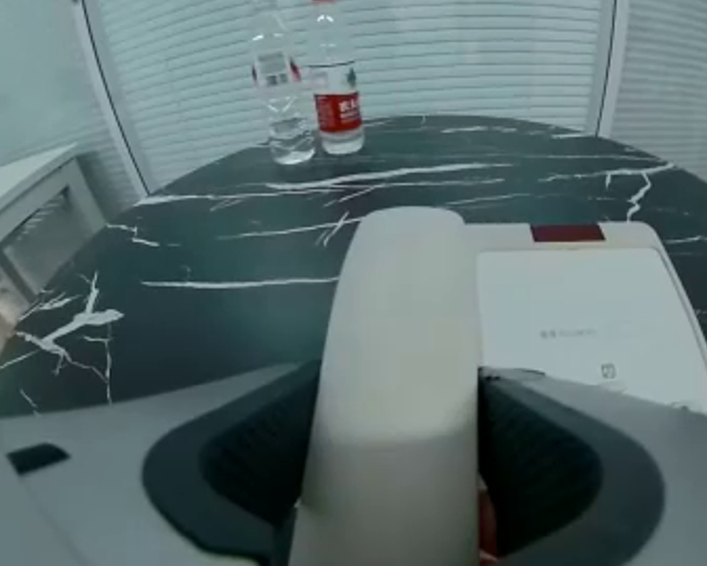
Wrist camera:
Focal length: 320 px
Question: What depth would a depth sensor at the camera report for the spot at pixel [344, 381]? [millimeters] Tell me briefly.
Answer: About 109 millimeters.

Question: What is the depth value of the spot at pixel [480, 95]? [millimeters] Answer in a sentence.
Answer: I'd say 507 millimeters.

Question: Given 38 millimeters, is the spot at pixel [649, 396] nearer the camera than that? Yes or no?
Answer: no

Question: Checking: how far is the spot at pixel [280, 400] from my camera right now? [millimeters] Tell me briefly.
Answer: About 93 millimeters from the camera.

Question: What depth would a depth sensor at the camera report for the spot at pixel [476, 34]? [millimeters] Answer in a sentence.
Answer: I'd say 427 millimeters.

